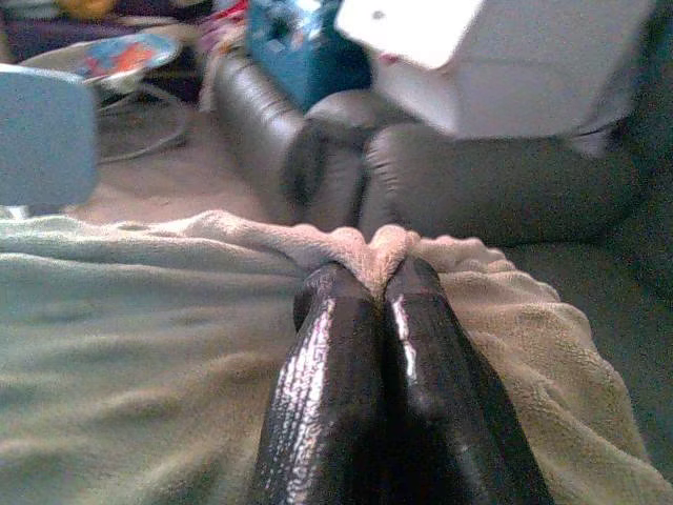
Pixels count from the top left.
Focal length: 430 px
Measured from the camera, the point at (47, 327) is 9.7 cm away.
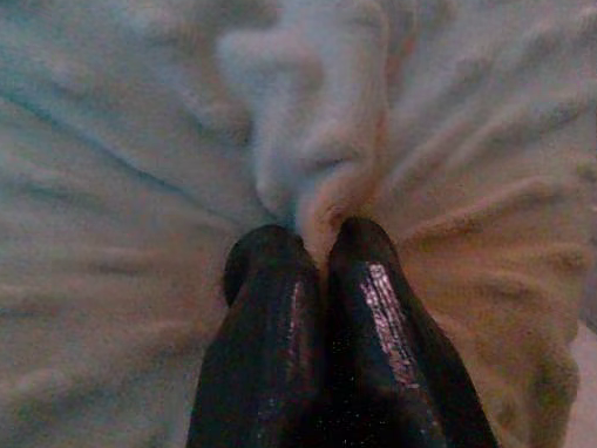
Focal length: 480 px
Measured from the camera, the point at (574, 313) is 11.6 cm away.
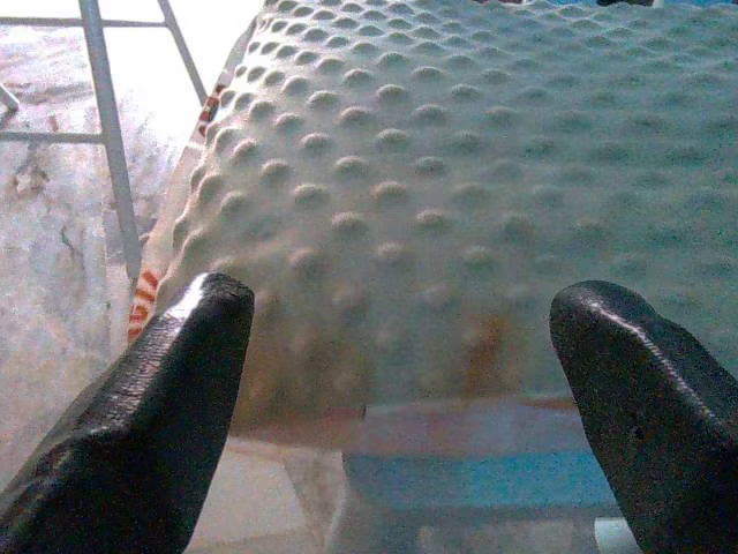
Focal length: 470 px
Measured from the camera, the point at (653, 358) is 6.8 cm away.
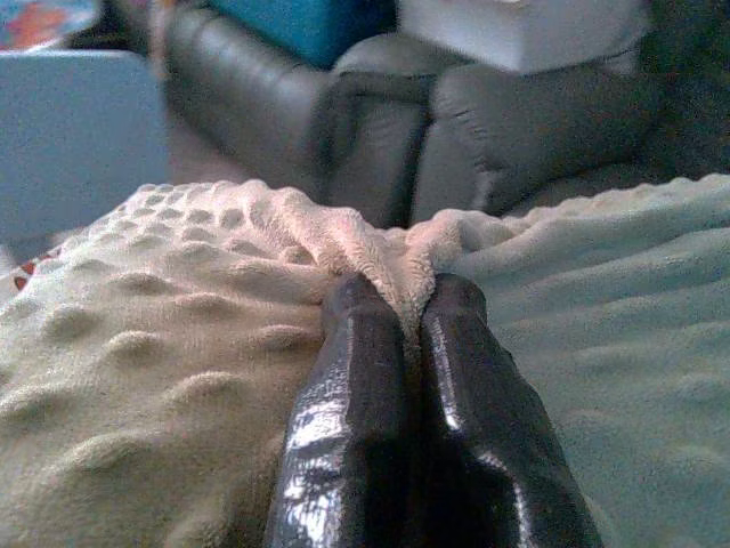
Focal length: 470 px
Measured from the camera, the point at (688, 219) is 13.0 cm away.
